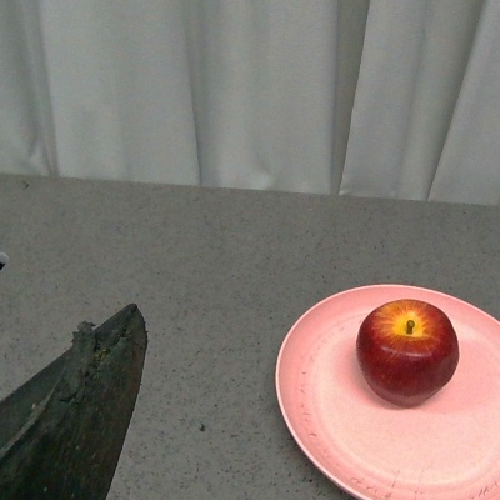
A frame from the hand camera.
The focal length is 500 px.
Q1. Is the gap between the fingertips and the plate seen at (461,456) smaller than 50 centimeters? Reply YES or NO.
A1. YES

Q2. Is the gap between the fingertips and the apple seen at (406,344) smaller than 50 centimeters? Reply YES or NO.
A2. YES

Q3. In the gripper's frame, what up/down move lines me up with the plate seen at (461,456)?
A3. down: 26.8 centimeters

